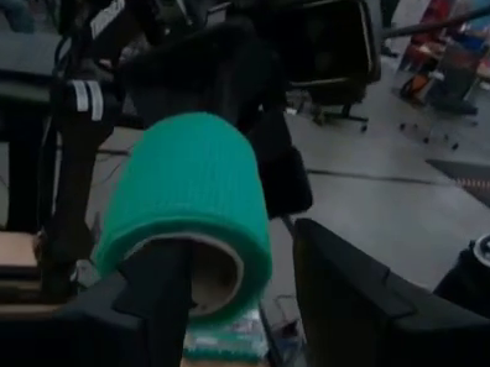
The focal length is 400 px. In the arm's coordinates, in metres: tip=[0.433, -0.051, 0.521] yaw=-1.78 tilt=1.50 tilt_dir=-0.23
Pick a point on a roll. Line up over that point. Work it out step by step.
Roll: at (187, 210)
Going straight down, the gripper lands at: (235, 235)
Offset right in the picture ≈ -0.016 m
Offset up in the picture ≈ -0.012 m (measured in the arm's xy plane; from this camera angle, the point appears above the landing spot)
Picture right, in the arm's axes = (cos(yaw), sin(yaw)) = (cos(-1.78), sin(-1.78)) = (-0.208, -0.978)
Picture up, in the arm's axes = (-sin(yaw), cos(yaw)) = (0.978, -0.208)
Move = offset right × picture right + offset up × picture up = -0.016 × (-0.208, -0.978) + (-0.012) × (0.978, -0.208) = (-0.008, 0.018) m
Target = tip + move = (0.433, -0.051) + (-0.008, 0.018) = (0.425, -0.033) m
Length of the move = √((-0.008)² + 0.018²) = 0.01970 m
Lined up already (within 0.02 m)? 0.01970 < 0.02, so yes
